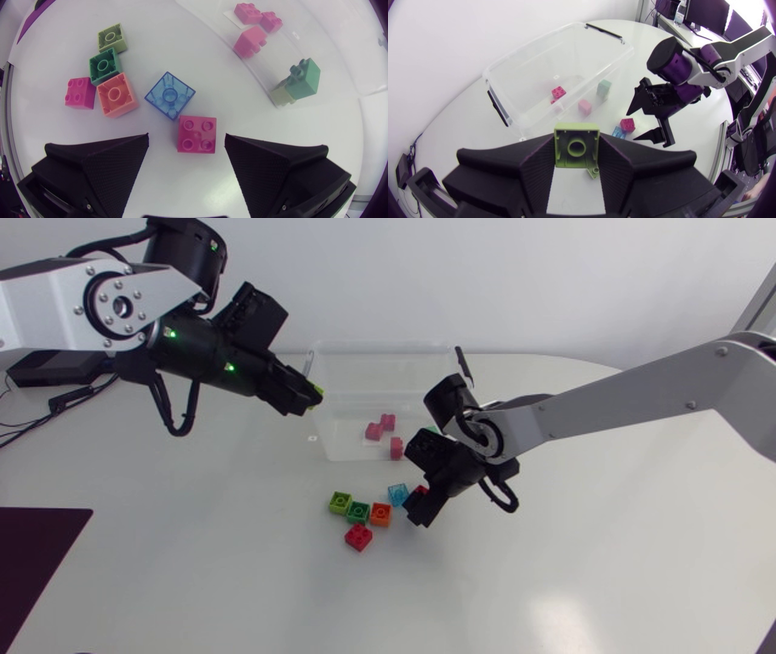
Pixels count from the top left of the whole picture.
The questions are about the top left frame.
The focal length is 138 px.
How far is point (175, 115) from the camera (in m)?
0.11
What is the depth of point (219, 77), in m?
0.15
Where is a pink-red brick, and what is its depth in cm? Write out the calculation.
Position in the image: (197, 133)
Edge pixels: (178, 133), (215, 135)
Span in the image = √((215 - 178)² + (135 - 133)²) = 37 px
Real span ≈ 3.1 cm
Depth = focal length · real span / span in the image = 138 · 3.1 / 37 = 11.6 cm
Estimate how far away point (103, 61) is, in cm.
11.9
